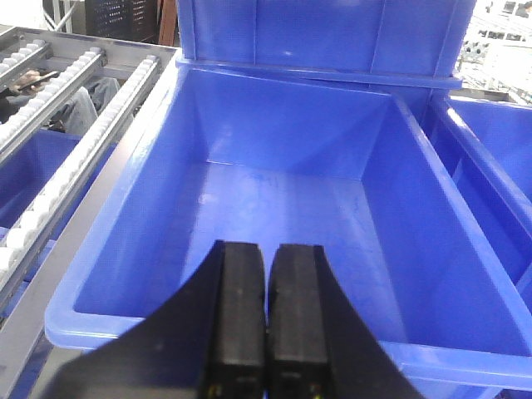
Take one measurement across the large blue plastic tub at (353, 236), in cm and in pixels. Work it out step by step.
Physical span ≈ 34.8 cm
Endpoints: (105, 202), (496, 257)
Span in pixels = √((496 - 105)² + (257 - 202)²) = 395 px
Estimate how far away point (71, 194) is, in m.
0.66
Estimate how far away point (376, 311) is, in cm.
50.5
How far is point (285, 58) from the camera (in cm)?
66.7
